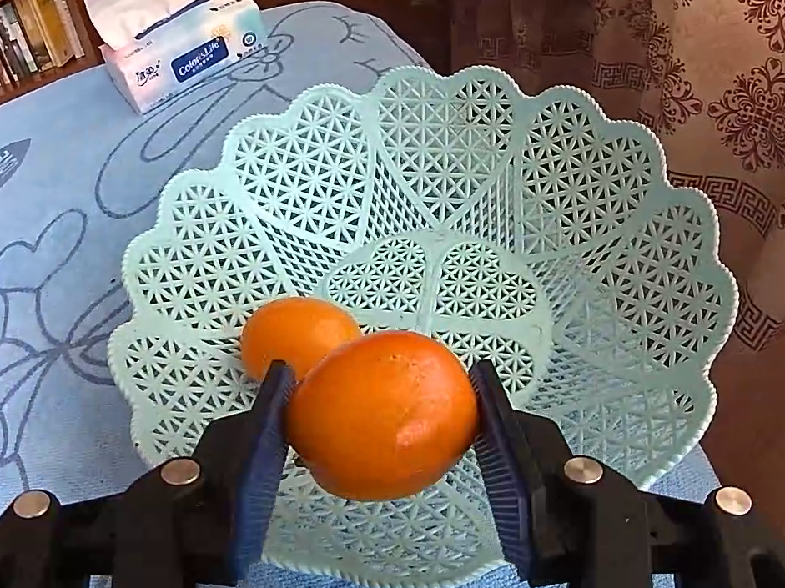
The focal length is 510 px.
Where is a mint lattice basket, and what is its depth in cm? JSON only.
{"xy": [473, 213], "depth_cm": 23.7}
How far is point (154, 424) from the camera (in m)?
0.135
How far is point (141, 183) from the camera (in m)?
0.296
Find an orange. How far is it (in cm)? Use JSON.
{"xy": [380, 416], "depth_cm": 9.4}
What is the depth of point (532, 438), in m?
0.086
